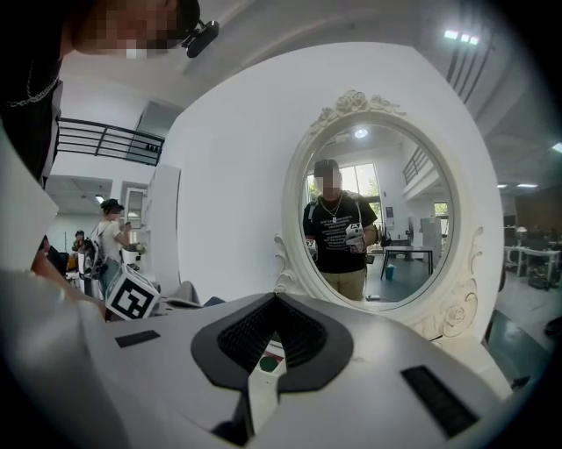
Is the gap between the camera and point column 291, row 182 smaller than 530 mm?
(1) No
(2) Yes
2
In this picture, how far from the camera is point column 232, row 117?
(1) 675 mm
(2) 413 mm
1
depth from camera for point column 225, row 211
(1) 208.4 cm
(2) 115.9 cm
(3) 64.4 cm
3
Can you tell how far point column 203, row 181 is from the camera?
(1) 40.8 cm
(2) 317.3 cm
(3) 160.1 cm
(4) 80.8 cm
4
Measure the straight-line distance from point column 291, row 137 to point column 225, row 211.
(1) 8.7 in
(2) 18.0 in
2
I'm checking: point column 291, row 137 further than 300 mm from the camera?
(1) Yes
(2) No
1
